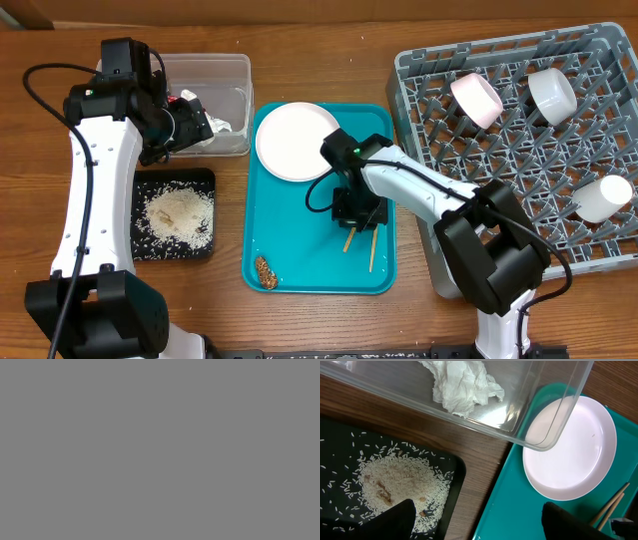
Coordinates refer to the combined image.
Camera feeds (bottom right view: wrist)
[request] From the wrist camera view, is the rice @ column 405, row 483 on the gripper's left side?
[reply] yes
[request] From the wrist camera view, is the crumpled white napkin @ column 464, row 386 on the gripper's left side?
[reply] yes
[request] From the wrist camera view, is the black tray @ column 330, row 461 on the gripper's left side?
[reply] yes
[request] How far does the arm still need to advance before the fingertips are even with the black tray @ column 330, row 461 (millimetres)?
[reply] ~126 mm
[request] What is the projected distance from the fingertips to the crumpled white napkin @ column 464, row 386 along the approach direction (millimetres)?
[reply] ~155 mm
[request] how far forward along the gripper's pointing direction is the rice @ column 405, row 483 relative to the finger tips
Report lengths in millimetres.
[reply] ~133 mm
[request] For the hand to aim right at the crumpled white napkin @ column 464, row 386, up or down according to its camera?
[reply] up
